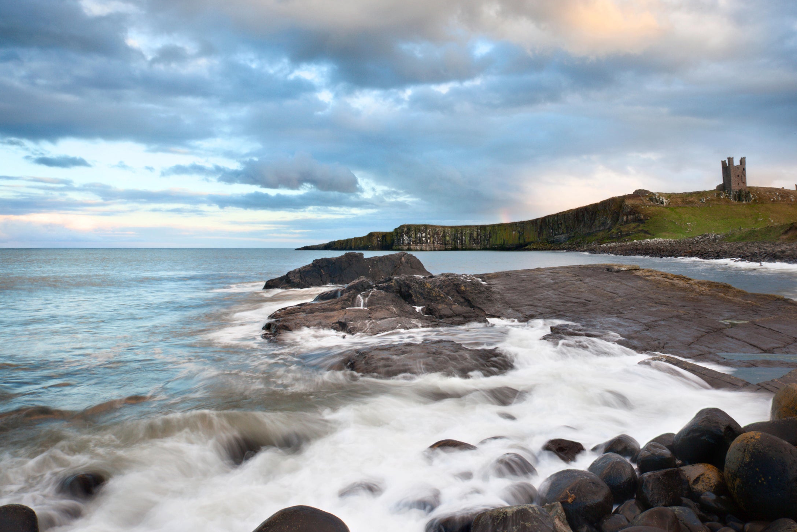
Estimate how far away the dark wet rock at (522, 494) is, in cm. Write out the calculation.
Endpoints: (503, 493), (537, 493)
True size ≈ 36.5 cm
Size in the image = 537 - 503 = 34 px
Focal length ≈ 440 px
Depth = focal length × true size / size in the image = 440 × 36.5 / 34 = 472.4 cm
